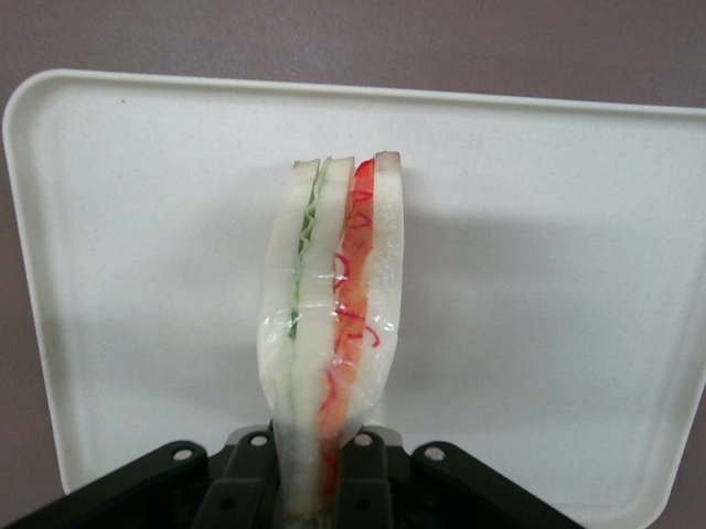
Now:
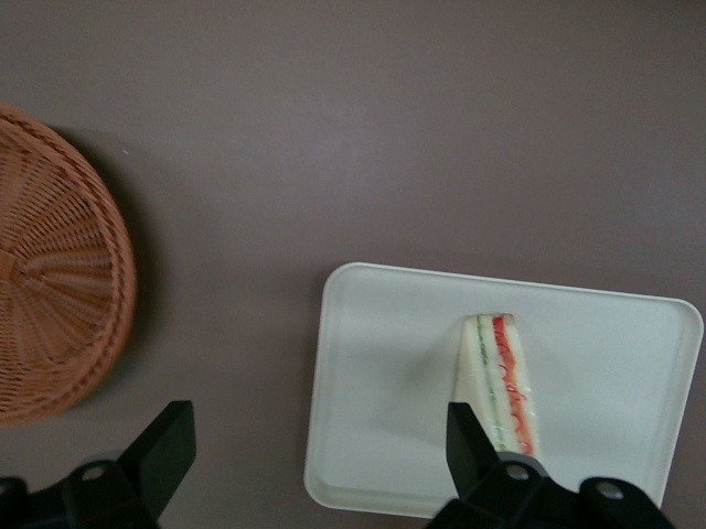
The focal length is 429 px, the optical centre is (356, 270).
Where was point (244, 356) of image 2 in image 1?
out of view
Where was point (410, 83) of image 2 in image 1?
out of view
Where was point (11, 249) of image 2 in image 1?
out of view
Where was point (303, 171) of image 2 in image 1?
out of view
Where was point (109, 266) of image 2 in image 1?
out of view
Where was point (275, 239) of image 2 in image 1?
out of view
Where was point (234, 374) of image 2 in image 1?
out of view
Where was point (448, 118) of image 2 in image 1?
out of view
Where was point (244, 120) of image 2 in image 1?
out of view
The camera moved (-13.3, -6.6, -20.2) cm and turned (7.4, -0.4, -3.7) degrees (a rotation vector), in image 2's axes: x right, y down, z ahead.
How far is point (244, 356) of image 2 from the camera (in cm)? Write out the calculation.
Same point in image 1: out of view, so can't triangulate
Depth ≈ 43.7 cm
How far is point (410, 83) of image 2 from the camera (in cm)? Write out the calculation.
Same point in image 1: out of view, so can't triangulate
Depth ≈ 39.6 cm
